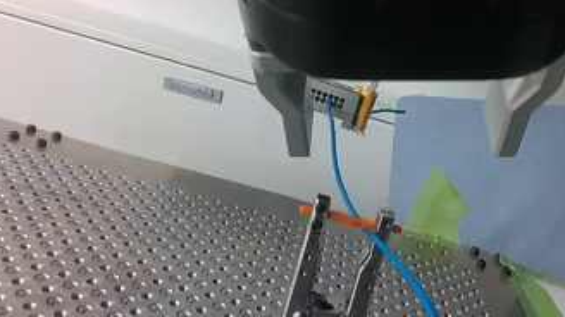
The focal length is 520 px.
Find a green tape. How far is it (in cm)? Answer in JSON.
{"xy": [440, 209], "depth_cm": 64.1}
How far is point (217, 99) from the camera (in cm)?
104.6
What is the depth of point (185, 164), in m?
1.076
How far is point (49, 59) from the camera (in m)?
1.028
